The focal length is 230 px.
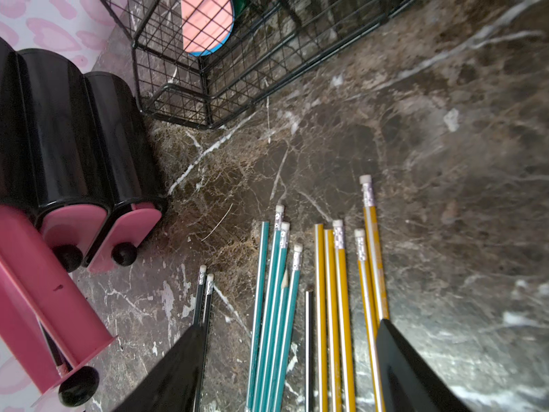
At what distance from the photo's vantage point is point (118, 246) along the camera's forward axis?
308 mm

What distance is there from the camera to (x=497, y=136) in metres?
0.118

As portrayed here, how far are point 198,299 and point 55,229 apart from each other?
0.161 meters

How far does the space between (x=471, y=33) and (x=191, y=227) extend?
28.1 centimetres

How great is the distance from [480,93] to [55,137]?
14.01 inches

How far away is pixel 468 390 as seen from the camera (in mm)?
127

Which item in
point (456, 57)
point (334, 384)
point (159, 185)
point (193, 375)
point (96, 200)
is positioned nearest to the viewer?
point (193, 375)

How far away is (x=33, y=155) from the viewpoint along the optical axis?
0.737 ft

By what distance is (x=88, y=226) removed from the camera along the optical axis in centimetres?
26.2

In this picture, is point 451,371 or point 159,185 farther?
point 159,185

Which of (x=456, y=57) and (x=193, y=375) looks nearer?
(x=193, y=375)

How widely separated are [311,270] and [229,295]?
10.4 centimetres

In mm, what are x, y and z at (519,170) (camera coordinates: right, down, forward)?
(121, -16, 113)

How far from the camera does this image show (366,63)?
15.5 cm

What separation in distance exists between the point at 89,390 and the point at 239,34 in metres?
0.352

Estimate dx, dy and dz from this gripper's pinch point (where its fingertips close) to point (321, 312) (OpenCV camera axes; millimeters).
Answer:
(30, 24, 80)

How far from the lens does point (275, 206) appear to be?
204 mm

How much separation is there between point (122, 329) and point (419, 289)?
48.3cm

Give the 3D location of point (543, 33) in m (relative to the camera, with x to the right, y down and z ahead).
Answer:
(0.126, -0.075, 0.108)

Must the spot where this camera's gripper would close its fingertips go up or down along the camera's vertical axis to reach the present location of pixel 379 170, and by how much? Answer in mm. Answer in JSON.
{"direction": "up", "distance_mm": 73}

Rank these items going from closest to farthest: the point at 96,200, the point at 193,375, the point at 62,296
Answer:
1. the point at 193,375
2. the point at 62,296
3. the point at 96,200

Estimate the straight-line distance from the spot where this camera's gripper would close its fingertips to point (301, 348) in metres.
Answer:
0.116

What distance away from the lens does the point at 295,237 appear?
0.631ft

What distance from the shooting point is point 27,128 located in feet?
0.763

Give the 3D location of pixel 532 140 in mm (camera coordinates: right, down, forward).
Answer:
(124, -29, 110)

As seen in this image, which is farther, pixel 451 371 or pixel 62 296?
pixel 62 296

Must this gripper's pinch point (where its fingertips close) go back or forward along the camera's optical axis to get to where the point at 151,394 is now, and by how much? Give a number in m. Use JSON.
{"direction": "back", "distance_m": 0.027}
